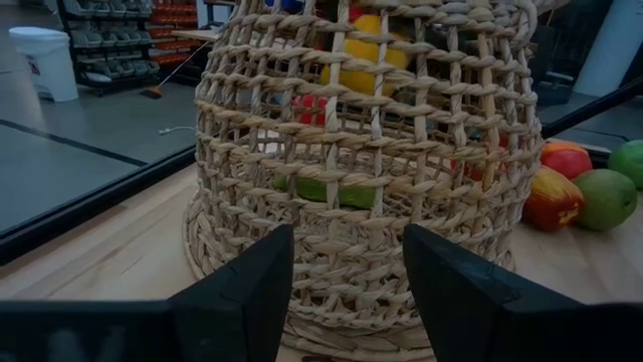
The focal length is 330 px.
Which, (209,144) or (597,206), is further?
(597,206)

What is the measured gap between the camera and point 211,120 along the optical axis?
0.24m

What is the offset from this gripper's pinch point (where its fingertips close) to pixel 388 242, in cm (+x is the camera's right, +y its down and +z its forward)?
(3.1, 1.9, 10.0)

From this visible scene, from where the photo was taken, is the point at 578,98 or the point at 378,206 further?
the point at 578,98

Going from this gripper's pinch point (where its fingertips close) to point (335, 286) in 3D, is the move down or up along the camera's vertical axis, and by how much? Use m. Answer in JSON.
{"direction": "down", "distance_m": 0.049}

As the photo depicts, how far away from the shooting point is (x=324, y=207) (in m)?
0.20

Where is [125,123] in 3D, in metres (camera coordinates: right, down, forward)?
(-1.816, -0.554, 2.948)

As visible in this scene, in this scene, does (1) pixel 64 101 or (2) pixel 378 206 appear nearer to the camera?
(2) pixel 378 206

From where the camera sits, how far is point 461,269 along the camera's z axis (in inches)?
2.86

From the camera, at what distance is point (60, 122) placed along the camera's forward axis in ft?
9.26

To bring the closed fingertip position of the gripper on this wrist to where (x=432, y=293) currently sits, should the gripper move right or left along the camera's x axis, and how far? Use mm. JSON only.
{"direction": "right", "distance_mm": 18}

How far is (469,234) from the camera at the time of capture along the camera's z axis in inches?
8.57

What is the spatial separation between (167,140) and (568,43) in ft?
16.05

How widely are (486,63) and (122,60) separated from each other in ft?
14.96

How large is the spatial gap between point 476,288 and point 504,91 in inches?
7.52

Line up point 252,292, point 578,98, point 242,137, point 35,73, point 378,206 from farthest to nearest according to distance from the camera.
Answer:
point 578,98 > point 35,73 > point 242,137 > point 378,206 > point 252,292

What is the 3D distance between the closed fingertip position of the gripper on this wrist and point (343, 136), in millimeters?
95

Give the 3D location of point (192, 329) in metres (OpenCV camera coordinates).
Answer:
(-0.016, 0.017, 0.038)

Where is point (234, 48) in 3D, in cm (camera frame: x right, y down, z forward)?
(-6.3, -9.6, 23.0)

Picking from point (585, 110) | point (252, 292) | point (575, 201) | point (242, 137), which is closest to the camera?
point (252, 292)

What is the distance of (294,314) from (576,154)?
19.81 inches

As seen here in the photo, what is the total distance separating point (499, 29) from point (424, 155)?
0.10 meters

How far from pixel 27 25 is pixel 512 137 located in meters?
5.06

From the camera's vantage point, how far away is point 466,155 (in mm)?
199

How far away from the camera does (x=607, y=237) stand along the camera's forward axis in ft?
1.42

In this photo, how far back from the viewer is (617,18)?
3.78 m

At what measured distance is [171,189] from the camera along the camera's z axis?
42.8 centimetres
